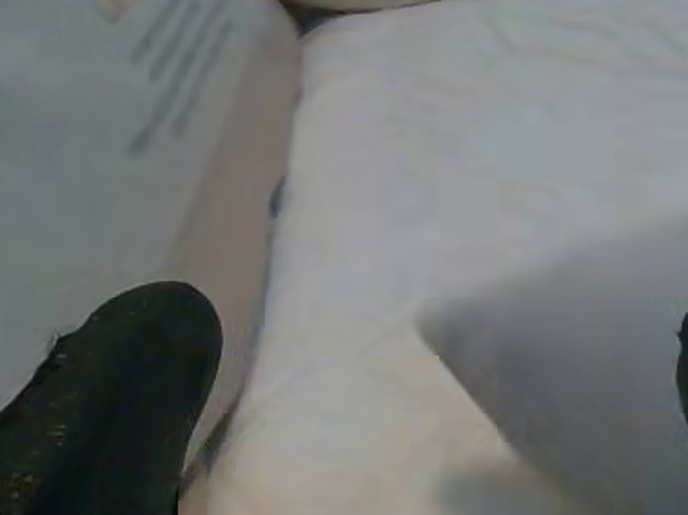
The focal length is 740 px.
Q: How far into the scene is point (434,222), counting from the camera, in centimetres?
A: Relative to the camera, point (434,222) sits at a depth of 58.3 cm.
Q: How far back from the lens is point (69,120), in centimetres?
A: In camera coordinates, point (69,120) has a depth of 43.6 cm.
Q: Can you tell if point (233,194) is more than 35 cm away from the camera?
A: Yes
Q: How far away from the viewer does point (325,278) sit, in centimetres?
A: From where the picture was taken, point (325,278) is about 55.1 cm away.
